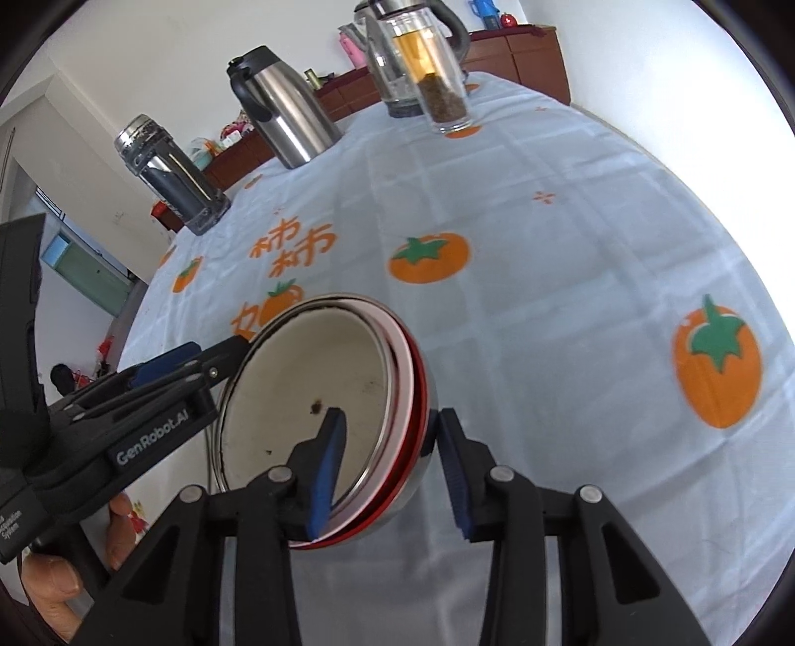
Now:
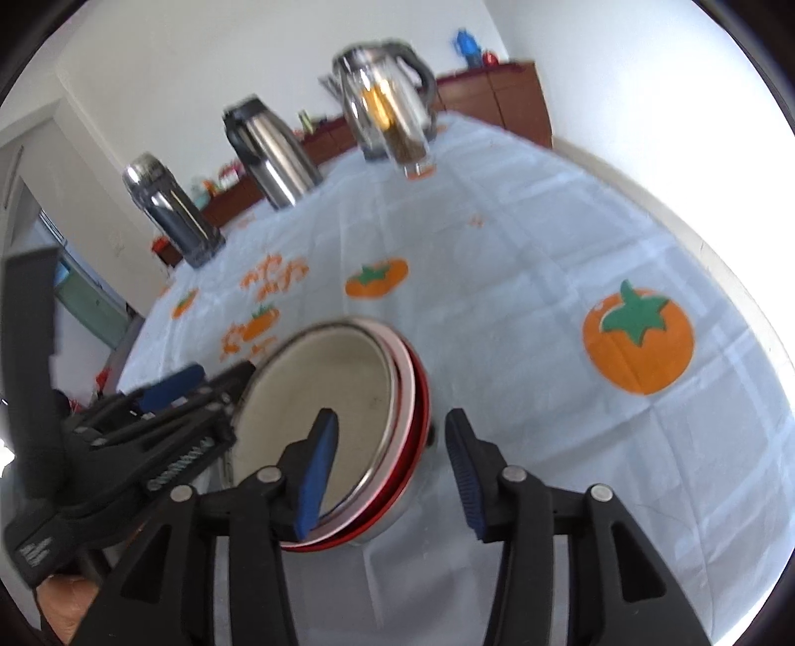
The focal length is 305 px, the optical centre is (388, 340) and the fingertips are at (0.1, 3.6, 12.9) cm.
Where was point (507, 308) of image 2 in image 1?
[597, 314]
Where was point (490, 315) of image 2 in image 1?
[579, 320]
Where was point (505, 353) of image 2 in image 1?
[598, 370]
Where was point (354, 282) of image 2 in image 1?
[398, 259]
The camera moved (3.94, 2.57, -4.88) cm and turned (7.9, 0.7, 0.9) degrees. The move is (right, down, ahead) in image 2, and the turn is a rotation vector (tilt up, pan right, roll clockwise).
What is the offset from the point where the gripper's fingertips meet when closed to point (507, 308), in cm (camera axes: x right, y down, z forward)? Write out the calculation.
Match in image 1: (597, 314)
Lens distortion: too large to triangulate
Depth by eye ≈ 20.2 cm
Right of the camera ≈ 8.3 cm
Down from the camera ≈ -2.2 cm
From the fingertips = (right, down, depth) - fingertips = (8.3, -2.2, 20.2) - (0.1, 3.6, 12.9) = (8.2, -5.8, 7.3) cm
Between the fingers? no
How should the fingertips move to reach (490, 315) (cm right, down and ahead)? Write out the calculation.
Match in image 1: (579, 320)
Lens distortion: too large to triangulate
Depth by eye ≈ 20.6 cm
Right of the camera ≈ 7.1 cm
Down from the camera ≈ -1.8 cm
From the fingertips = (right, down, depth) - fingertips = (7.1, -1.8, 20.6) - (0.1, 3.6, 12.9) = (7.0, -5.4, 7.7) cm
Between the fingers? no
